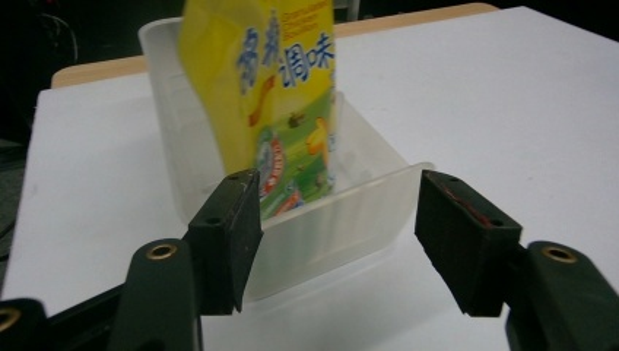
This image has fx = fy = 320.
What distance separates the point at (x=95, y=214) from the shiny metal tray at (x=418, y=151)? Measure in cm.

I don't see a shiny metal tray.

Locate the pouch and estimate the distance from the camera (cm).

(x=285, y=94), 17.3 centimetres

